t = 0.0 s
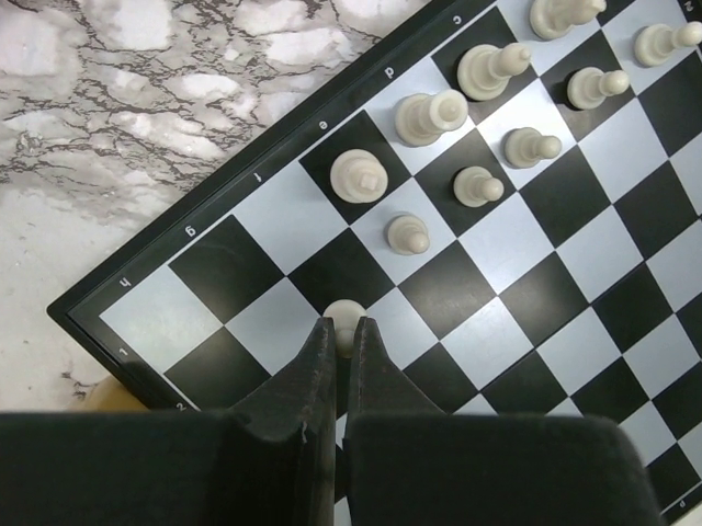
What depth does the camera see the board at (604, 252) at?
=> Seen from the camera, the board at (604, 252) lies at a depth of 0.203 m.
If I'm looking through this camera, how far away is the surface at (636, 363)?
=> From the lens, the surface at (636, 363) is about 0.218 m away.
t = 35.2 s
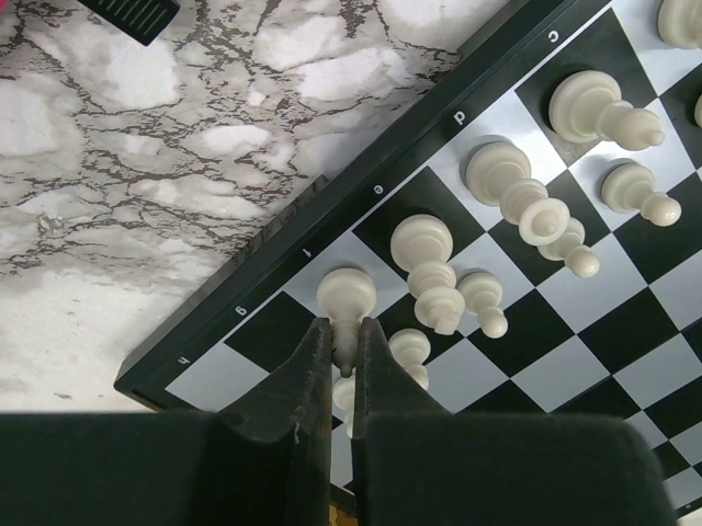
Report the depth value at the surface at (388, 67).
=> Measured from the camera, the surface at (388, 67) is 0.144 m away.
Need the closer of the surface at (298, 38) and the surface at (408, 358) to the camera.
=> Depth-wise, of the surface at (298, 38) and the surface at (408, 358), the nearer is the surface at (298, 38).
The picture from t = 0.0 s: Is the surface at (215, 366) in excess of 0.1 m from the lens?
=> Yes.
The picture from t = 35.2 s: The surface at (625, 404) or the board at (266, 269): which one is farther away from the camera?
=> Ranking the surface at (625, 404) and the board at (266, 269) by depth, the farther comes out as the surface at (625, 404).
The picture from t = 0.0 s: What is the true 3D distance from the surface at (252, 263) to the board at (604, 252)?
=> The 3D distance between the surface at (252, 263) and the board at (604, 252) comes to 0.150 m.
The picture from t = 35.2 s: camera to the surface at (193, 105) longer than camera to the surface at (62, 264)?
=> No.
